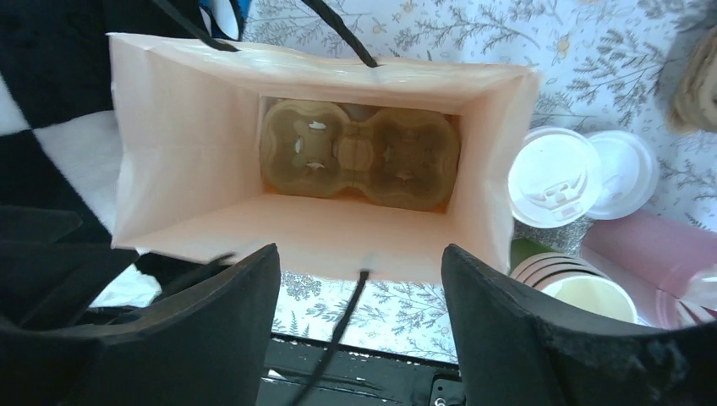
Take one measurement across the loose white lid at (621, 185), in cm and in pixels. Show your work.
Physical size ≈ 8.9 cm
Edges: (621, 217), (623, 131)
Size in pixels = √((623 − 621)² + (217 − 131)²) = 86 px
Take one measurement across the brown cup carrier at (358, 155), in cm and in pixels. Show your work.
Physical size ≈ 9.1 cm
Edges: (355, 195), (363, 114)
Size in pixels = √((363 − 355)² + (195 − 114)²) = 81 px
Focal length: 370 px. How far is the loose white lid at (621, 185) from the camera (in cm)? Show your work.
Depth = focal length × physical size ÷ size in pixels = 370 × 8.9 ÷ 86 = 38.3 cm
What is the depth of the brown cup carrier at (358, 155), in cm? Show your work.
Depth = focal length × physical size ÷ size in pixels = 370 × 9.1 ÷ 81 = 41.6 cm
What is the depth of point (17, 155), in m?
0.32
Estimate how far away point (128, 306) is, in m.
0.47
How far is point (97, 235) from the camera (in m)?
0.36
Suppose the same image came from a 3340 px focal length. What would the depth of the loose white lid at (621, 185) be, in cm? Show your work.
Depth = focal length × physical size ÷ size in pixels = 3340 × 8.9 ÷ 86 = 345.7 cm
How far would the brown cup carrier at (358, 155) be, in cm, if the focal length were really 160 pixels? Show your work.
Depth = focal length × physical size ÷ size in pixels = 160 × 9.1 ÷ 81 = 18.0 cm
